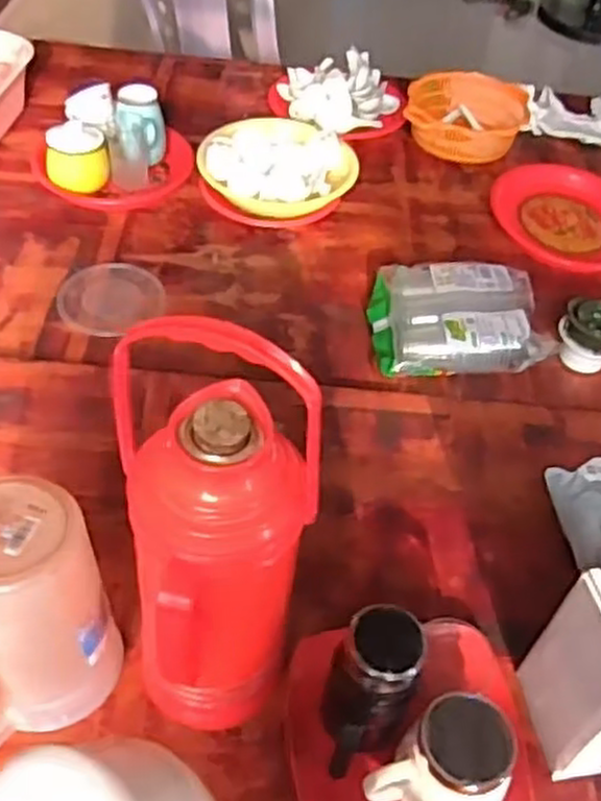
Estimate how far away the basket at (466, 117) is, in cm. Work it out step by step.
Endpoints: (404, 114), (529, 114)
Physical span ~ 23.2 cm
Span in pixels = 529 - 404 = 125 px
Focal length ~ 810 px
Distance = focal length * physical span / span in pixels = 810 * 23.2 / 125 = 150.3 cm
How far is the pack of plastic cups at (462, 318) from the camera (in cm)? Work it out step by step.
Endpoints: (373, 351), (556, 343)
Physical span ~ 25.6 cm
Span in pixels = sqrt((556 - 373)**2 + (351 - 343)**2) = 183 px
Distance = focal length * physical span / span in pixels = 810 * 25.6 / 183 = 113.3 cm
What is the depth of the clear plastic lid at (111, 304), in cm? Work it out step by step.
Endpoints: (56, 299), (166, 299)
Physical span ~ 15.4 cm
Span in pixels = 166 - 56 = 110 px
Distance = focal length * physical span / span in pixels = 810 * 15.4 / 110 = 113.4 cm
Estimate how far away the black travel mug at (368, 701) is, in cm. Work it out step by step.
Endpoints: (390, 604), (339, 778)
Physical span ~ 15.3 cm
Span in pixels = sqrt((390 - 339)**2 + (778 - 604)**2) = 181 px
Distance = focal length * physical span / span in pixels = 810 * 15.3 / 181 = 68.5 cm
